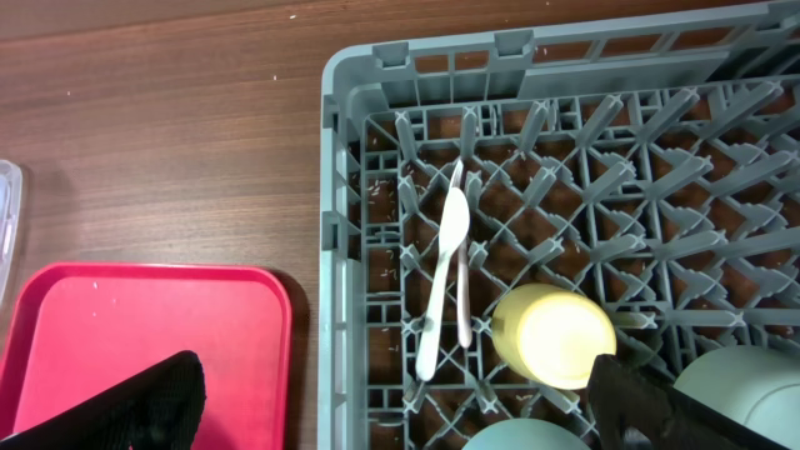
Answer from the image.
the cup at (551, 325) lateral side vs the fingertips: Right.
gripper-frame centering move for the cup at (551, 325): Right by 3.6 inches; down by 3.3 inches.
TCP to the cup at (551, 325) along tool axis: 4.9 inches.
